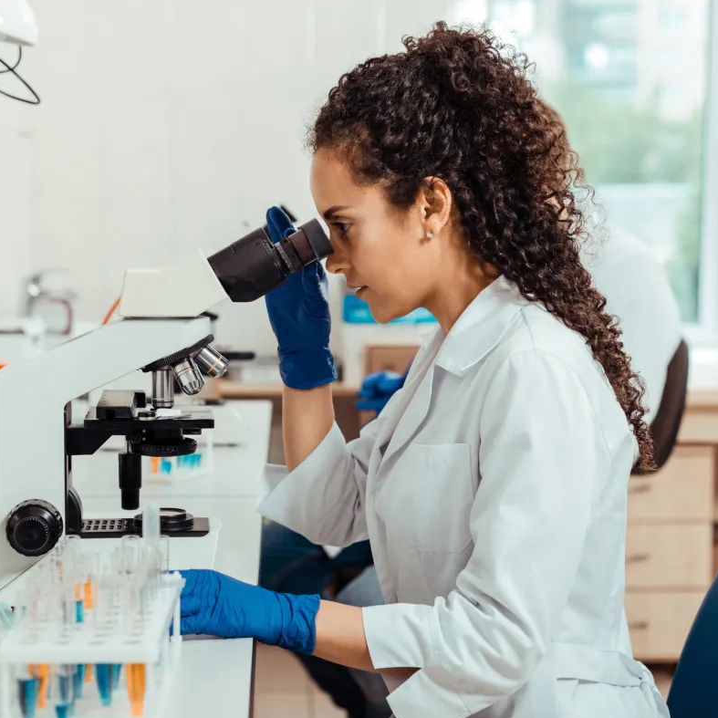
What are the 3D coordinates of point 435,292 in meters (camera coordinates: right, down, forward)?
(0.10, -0.09, 1.16)

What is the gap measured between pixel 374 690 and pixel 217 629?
827 mm

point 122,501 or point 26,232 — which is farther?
point 26,232

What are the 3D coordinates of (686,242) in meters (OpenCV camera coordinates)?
(1.31, -0.47, 3.52)

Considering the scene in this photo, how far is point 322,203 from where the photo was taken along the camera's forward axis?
111 cm

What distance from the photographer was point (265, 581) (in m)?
1.89

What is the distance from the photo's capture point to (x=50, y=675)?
0.75m

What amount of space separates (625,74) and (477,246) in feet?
8.68

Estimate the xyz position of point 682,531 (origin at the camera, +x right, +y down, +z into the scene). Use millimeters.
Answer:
(967, 515, 2633)

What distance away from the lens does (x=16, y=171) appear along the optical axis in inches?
118

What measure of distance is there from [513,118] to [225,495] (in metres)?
0.81

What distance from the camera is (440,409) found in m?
1.10

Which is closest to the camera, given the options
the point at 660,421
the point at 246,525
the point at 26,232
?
the point at 246,525

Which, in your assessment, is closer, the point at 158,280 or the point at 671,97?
the point at 158,280

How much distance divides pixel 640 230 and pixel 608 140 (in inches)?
14.8

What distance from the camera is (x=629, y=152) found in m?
3.46

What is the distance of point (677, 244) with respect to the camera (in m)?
3.52

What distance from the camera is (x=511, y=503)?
2.99 ft

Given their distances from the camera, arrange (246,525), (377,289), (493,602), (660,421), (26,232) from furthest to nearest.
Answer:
(26,232) → (660,421) → (246,525) → (377,289) → (493,602)

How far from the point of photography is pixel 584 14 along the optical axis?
3.38 metres

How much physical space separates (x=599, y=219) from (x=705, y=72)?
2.07 m

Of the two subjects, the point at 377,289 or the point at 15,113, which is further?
the point at 15,113

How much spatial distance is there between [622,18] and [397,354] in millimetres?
1675
